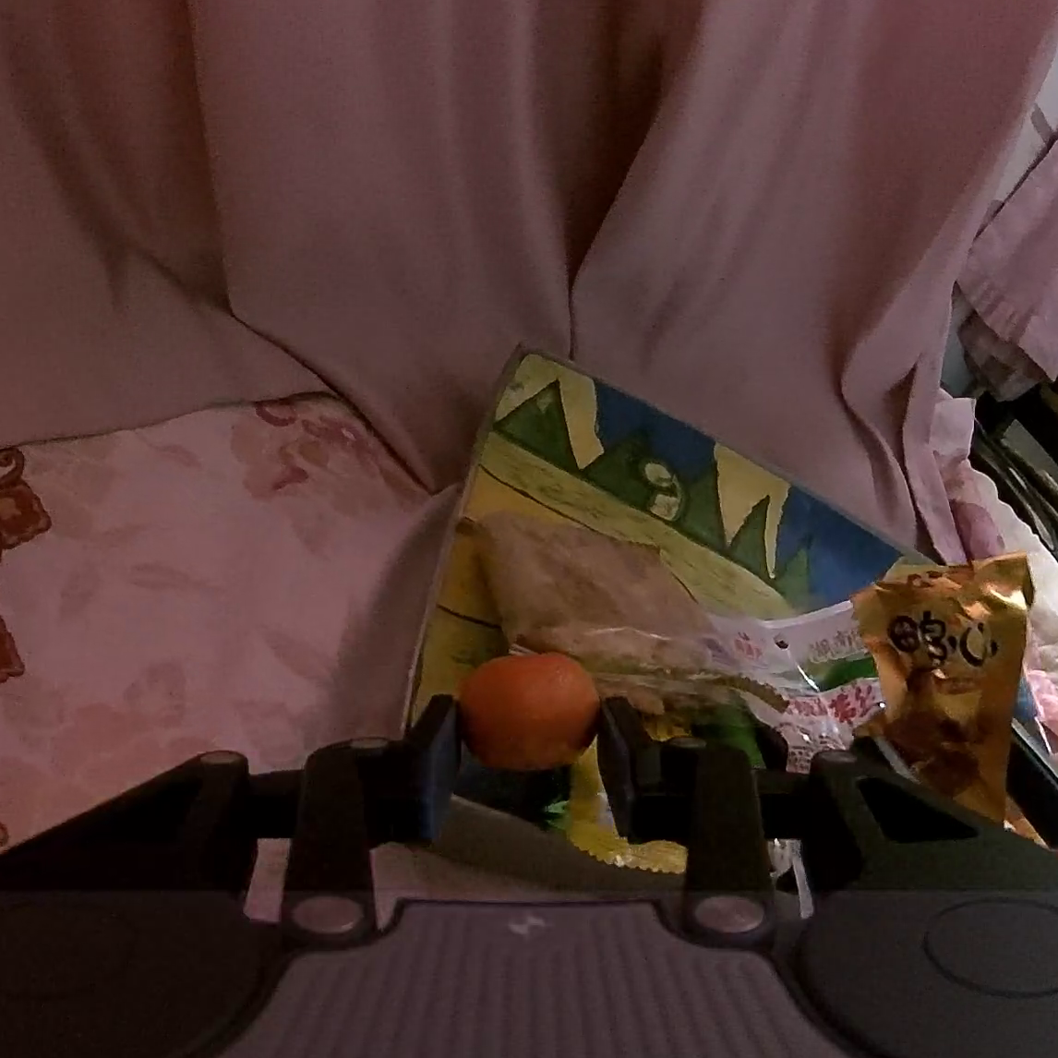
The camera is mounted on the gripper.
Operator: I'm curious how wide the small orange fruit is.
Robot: Just about 3 cm.
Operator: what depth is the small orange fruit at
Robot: Around 13 cm.
